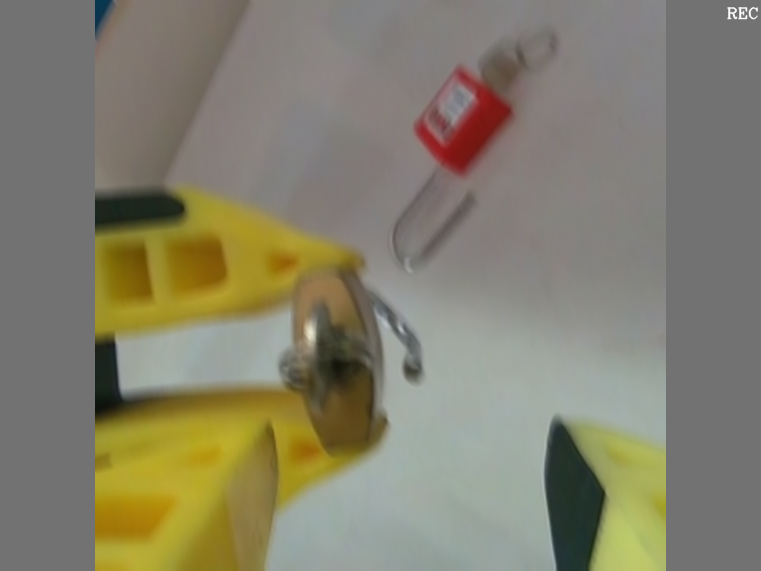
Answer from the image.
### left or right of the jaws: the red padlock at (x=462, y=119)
right

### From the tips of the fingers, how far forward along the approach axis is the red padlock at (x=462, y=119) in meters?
0.252

